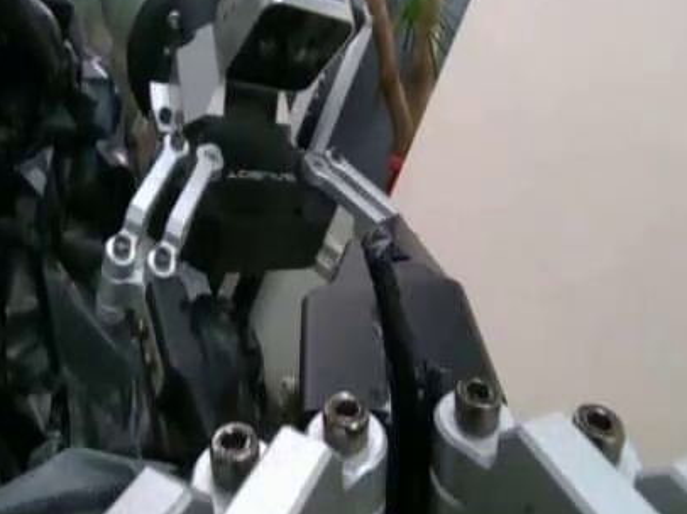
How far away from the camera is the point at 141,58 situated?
269 mm

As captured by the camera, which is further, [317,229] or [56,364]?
[56,364]

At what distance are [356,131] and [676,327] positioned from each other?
3.271 ft

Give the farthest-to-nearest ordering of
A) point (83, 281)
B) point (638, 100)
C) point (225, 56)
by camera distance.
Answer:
point (83, 281), point (638, 100), point (225, 56)

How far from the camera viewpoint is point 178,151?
0.227 meters

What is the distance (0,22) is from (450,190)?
595 mm

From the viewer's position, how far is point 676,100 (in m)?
0.544

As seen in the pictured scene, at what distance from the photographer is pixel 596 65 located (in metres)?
0.613

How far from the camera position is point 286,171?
244 mm

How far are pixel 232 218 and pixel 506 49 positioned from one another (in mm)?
567

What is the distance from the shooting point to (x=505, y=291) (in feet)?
2.000

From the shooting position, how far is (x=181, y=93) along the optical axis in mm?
235

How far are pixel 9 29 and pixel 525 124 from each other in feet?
2.133

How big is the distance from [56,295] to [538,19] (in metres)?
0.683

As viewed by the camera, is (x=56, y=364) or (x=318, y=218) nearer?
(x=318, y=218)

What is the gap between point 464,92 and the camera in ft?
2.402

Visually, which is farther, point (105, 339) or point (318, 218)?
point (105, 339)

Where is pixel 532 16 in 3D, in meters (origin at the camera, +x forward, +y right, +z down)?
(0.690, 0.230, -0.222)

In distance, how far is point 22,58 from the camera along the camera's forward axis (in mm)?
706

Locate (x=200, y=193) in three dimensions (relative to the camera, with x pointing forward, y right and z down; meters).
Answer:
(0.218, -0.058, -0.019)

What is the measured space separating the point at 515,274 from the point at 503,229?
0.047 metres

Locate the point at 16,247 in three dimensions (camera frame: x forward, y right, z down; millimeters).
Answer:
(735, -454, -10)

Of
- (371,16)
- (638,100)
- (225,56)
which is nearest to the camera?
(225,56)
